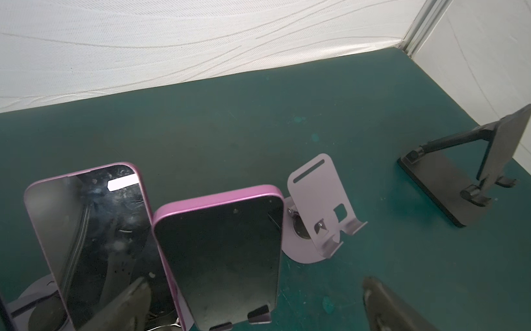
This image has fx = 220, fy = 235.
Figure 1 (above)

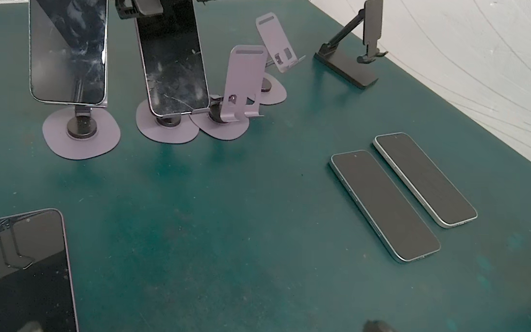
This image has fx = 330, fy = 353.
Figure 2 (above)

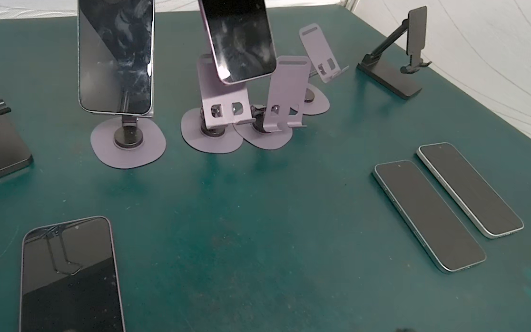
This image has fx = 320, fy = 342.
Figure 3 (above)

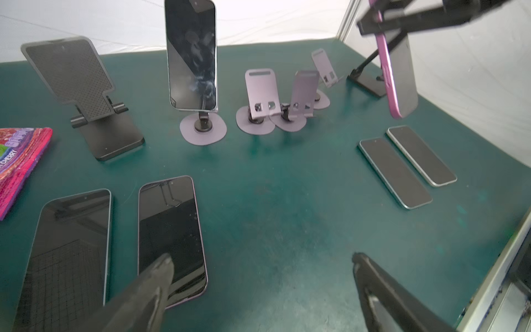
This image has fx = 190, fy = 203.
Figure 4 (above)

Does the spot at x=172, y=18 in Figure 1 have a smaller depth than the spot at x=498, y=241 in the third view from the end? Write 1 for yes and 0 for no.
1
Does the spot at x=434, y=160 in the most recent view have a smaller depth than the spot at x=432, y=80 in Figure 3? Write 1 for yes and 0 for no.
1
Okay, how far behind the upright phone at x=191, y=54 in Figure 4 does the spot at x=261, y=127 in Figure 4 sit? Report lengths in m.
0.105m
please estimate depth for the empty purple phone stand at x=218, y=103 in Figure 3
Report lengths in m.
0.369m
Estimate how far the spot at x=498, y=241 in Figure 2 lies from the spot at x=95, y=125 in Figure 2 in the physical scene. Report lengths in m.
0.525m
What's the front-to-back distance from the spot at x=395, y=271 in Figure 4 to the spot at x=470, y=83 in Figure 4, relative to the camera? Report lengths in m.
0.267m
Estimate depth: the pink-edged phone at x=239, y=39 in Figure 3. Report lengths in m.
0.324m
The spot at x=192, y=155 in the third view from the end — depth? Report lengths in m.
0.390m
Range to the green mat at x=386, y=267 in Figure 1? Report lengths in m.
0.269m
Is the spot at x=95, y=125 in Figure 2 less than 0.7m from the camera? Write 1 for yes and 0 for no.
1
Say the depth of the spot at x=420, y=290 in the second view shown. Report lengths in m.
0.389m
